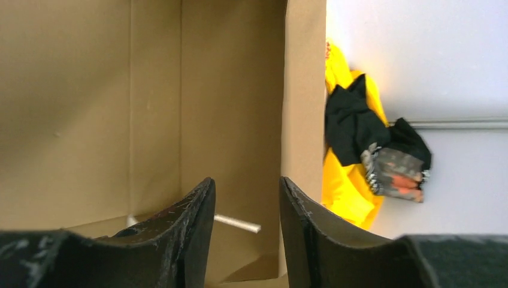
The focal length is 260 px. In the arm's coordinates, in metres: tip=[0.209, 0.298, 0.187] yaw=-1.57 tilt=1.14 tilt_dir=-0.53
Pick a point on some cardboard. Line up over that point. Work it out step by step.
Cardboard: pixel (161, 91)
Going straight down, the gripper lands at: (124, 168)
Gap right in the image ≈ 0.036 m
Gap up in the image ≈ 0.083 m
Image right, in the arm's axes = (cos(yaw), sin(yaw)) = (cos(-1.57), sin(-1.57)) = (0.001, -1.000)
Image up, in the arm's axes = (-sin(yaw), cos(yaw)) = (1.000, 0.001)
Move = gap right × image right + gap up × image up = 0.036 × (0.001, -1.000) + 0.083 × (1.000, 0.001) = (0.083, -0.036) m
Target = tip + move = (0.209, 0.298) + (0.083, -0.036) = (0.292, 0.262) m
Length of the move = √(0.083² + (-0.036)²) = 0.090 m
Lined up before moving (within 0.02 m)? 0.090 ≥ 0.02, so no
